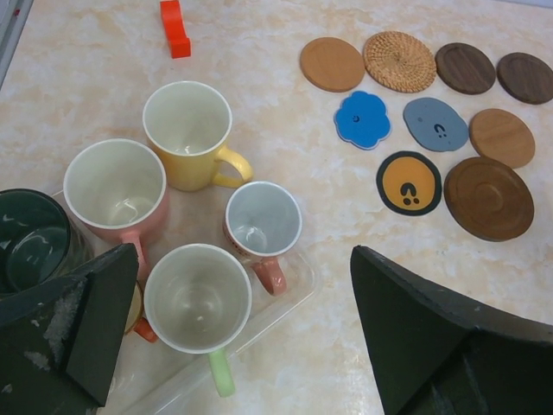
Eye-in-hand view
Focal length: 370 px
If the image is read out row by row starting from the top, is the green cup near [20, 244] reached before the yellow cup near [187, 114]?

no

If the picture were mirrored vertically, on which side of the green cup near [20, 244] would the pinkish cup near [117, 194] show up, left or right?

right

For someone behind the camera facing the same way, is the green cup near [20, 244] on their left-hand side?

yes

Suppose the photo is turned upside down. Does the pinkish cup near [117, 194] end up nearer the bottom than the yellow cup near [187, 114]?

no

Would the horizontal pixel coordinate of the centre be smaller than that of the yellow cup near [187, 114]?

no

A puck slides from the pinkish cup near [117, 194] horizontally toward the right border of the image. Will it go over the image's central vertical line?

yes

